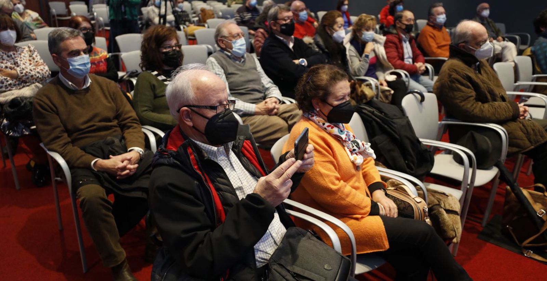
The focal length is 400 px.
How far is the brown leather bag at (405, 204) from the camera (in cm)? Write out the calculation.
Edge pixels: (385, 189), (430, 224)
Real size ≈ 27.8 cm
Size in pixels = √((430 − 385)² + (224 − 189)²) = 57 px
Depth = focal length × real size ÷ size in pixels = 400 × 27.8 ÷ 57 = 195.1 cm
